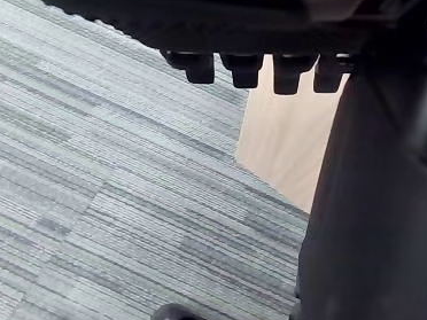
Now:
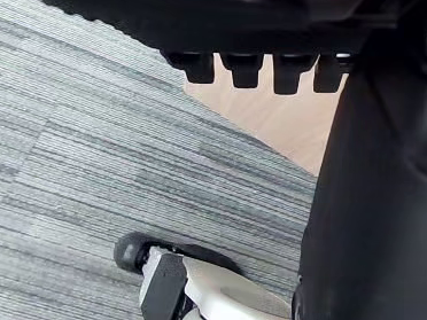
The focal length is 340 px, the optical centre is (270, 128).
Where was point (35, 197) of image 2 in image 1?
[80, 259]
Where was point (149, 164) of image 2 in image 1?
[194, 232]
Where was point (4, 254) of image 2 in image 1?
[41, 317]
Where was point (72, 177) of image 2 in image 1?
[119, 240]
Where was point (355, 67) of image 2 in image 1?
on the gripper
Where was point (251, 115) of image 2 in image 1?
[302, 186]
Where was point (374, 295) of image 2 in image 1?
on the gripper
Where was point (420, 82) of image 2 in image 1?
on the gripper
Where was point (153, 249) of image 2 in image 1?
out of view
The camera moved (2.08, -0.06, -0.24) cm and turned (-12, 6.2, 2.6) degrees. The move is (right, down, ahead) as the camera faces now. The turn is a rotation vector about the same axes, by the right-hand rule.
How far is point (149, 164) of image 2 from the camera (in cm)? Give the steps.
Match in image 1: (194, 232)
Lens distortion: small
With the camera's turn undone = (194, 232) rotated by (12, -6.2, -2.6) degrees = (161, 164)
Parallax in x = 161 - 149 = 12 px
Pixels from centre = 161 - 270 = -109 px
Depth = (focal length × move right - pixels from centre × move ahead) / parallax = (340 × 2.08 - (-109) × (-0.24)) / 12 = (707.2 - 26.16) / 12 = 681.04 / 12 = 56.8 cm
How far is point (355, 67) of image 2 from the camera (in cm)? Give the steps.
Match in image 1: it moves with the camera, so can't triangulate
Estimated depth ≈ 6.2 cm
